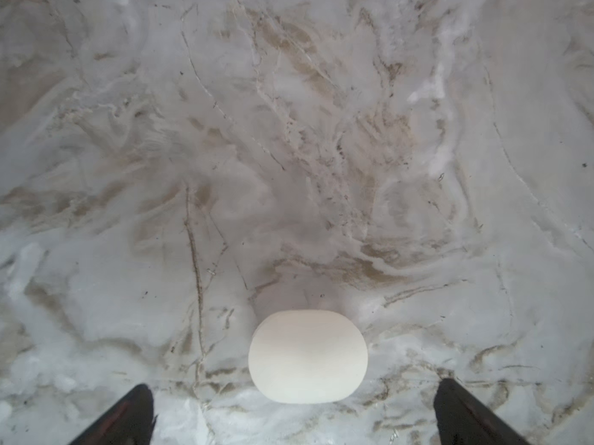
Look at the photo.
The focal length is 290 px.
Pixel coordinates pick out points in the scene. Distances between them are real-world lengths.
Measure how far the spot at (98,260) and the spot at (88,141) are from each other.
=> 63 mm
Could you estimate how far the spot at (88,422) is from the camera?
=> 146 mm
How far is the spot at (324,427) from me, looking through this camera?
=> 156 mm
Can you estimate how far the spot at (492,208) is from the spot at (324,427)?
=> 157 mm
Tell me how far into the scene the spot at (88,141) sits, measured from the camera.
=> 162 mm
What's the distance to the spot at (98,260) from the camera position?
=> 156 mm
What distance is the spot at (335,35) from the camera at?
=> 181 mm
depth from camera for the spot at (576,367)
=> 171 mm
